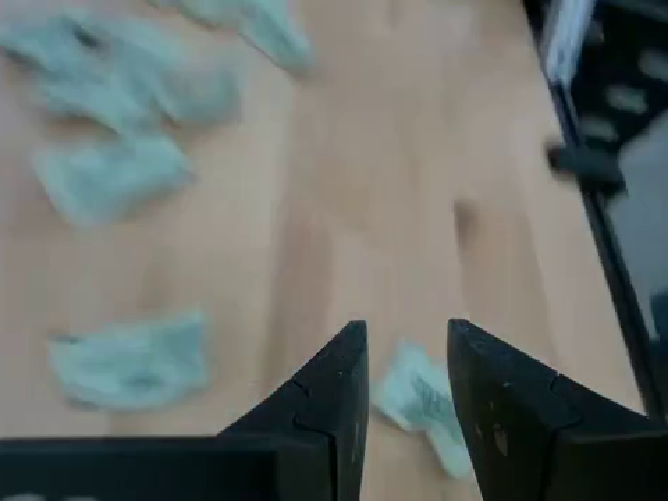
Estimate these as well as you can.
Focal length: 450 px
Does the black frame rail at pixel (610,263) lie farther from the camera than pixel (85,401)?

Yes

How far apart, point to point, are pixel (28,387) and the black frame rail at pixel (610,263)? (in m) Tell me briefly.

roughly 0.277 metres

Under 0.26 metres from the camera, pixel (369,290)?

Yes

Pixel (53,103) or pixel (451,369), which one's closer? Tell me briefly.

Pixel (451,369), by the look of it.

I'm trying to tell which is farther from the camera, pixel (28,387) or pixel (434,206). Answer in a sentence.

It's pixel (434,206).

I'd like the distance from the camera to pixel (287,185). (in m) Answer in a sentence.

It's 0.222 metres away.

